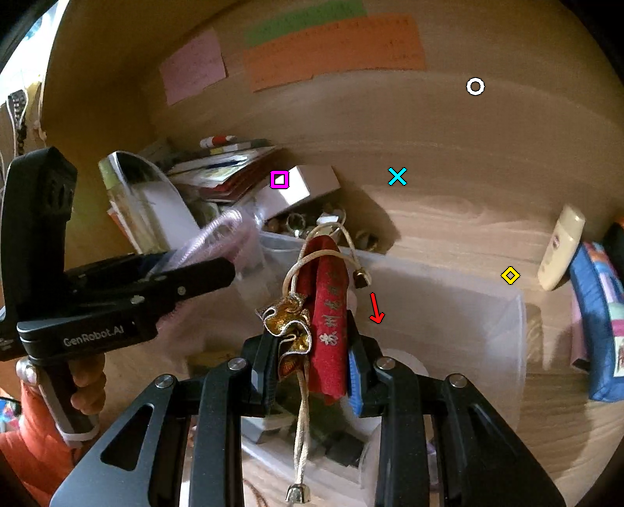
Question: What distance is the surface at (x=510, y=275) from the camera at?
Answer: roughly 8.3 inches

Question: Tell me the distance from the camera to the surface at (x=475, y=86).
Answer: roughly 5.5 inches

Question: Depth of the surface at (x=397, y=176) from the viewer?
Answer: roughly 9.7 inches

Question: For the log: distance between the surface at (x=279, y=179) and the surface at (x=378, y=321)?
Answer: roughly 6.8 inches

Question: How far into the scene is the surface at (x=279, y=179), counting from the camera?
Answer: roughly 9.4 inches

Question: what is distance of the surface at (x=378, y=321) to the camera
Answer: roughly 8.6 inches

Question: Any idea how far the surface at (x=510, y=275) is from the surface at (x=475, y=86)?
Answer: roughly 8.3 inches

